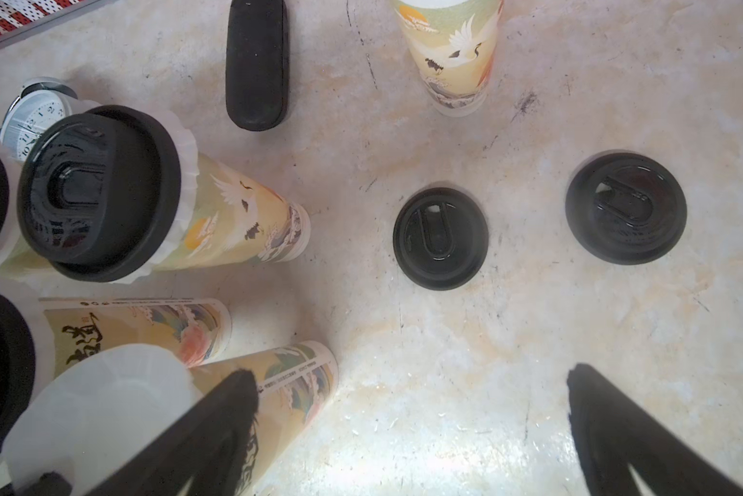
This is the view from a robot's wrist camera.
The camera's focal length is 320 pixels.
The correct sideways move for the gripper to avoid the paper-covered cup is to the right.
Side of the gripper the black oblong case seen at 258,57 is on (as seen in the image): left
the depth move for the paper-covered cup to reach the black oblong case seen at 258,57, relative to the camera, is farther
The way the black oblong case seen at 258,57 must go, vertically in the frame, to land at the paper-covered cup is down.
